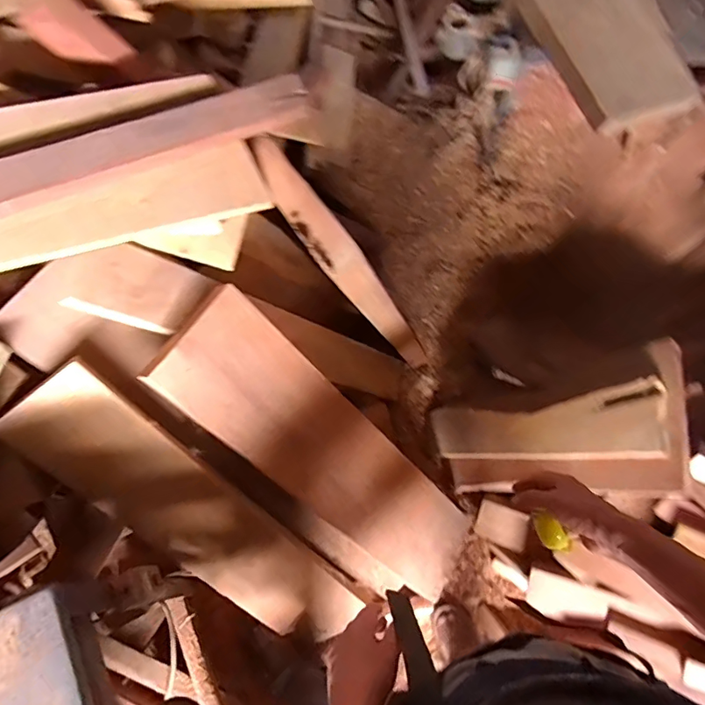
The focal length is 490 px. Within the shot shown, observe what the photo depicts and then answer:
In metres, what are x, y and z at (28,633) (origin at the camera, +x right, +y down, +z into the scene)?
(-0.390, 0.339, 0.581)

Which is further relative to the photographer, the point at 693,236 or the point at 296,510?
the point at 693,236

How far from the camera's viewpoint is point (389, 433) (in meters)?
1.234

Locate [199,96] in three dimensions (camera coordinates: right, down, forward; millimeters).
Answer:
(-245, -408, 803)

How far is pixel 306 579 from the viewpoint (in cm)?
109.0

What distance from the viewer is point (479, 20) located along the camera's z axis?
1.321 metres

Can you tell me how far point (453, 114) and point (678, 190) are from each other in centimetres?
75.1

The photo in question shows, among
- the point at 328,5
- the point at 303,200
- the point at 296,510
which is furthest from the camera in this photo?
the point at 328,5

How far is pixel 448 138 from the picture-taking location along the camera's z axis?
1685 mm

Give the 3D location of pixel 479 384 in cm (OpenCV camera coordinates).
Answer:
(37.7, 9.8, 144.4)

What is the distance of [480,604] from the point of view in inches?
48.59

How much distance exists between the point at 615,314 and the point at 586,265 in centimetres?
16.3

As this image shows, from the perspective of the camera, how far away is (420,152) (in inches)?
64.31

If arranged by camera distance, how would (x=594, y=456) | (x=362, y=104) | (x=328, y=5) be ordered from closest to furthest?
1. (x=594, y=456)
2. (x=362, y=104)
3. (x=328, y=5)

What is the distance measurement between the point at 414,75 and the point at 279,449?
1402 mm

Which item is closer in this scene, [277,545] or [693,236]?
[277,545]

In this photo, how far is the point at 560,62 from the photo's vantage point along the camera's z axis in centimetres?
101.0

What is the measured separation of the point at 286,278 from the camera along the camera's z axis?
1.151m

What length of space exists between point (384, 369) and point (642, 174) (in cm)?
85.1

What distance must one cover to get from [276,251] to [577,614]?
3.491 feet

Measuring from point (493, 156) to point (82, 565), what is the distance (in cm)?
158.8

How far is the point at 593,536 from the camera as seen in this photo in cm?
55.7

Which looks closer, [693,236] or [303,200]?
[303,200]
